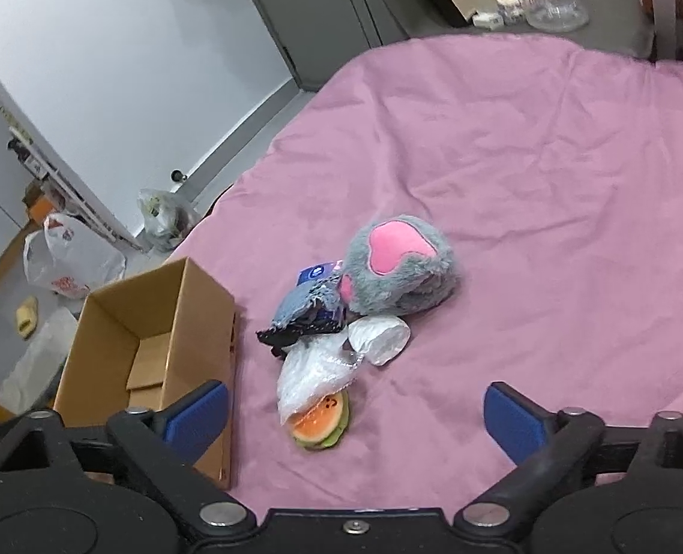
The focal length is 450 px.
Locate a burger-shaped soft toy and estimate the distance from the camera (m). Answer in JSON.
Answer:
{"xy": [320, 422], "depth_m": 0.319}

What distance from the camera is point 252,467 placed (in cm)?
34.1

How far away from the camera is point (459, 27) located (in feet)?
2.367

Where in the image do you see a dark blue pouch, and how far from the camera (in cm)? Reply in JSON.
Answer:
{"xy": [305, 314], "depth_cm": 35.0}

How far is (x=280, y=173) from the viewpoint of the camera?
56.7cm

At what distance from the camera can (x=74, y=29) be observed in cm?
99.5

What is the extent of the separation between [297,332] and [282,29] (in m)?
1.493

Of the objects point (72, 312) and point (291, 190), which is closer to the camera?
point (291, 190)

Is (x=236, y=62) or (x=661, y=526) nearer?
(x=661, y=526)

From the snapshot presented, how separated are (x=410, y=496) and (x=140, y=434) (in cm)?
24.6

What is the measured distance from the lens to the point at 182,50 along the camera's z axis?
1294 mm

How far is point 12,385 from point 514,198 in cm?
172.4

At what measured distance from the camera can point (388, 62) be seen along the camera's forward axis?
2.023 feet

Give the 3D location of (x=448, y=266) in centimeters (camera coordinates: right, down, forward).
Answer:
(7.9, -0.8, 32.9)

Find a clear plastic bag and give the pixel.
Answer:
[314, 371]

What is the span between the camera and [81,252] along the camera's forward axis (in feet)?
4.083

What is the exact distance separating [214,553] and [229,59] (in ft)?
5.421

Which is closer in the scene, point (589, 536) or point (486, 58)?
point (589, 536)

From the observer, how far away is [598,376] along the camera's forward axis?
0.868ft

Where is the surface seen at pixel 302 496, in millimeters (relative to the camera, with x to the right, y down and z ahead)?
(-31, 166, 309)
